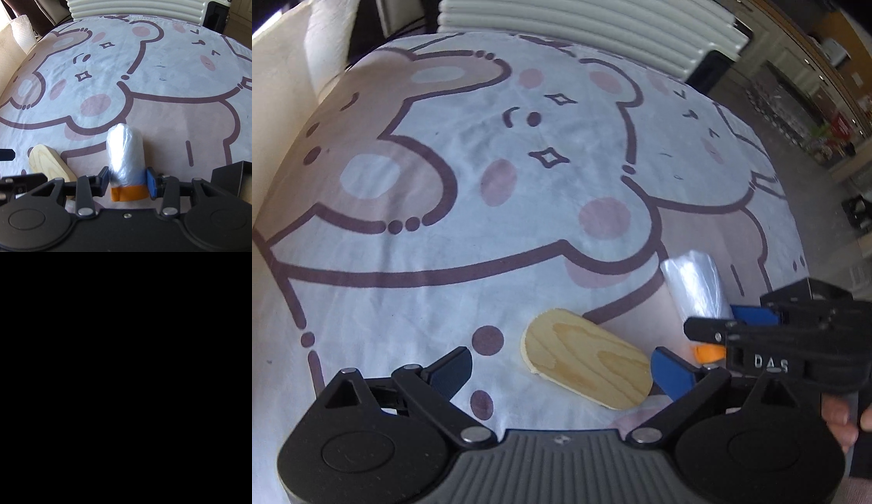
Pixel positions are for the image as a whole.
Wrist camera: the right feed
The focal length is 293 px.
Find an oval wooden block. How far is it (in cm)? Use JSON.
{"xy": [587, 362], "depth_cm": 17.3}
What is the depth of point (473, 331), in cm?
18.8
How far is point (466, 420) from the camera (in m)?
0.068
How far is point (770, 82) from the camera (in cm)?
80.7
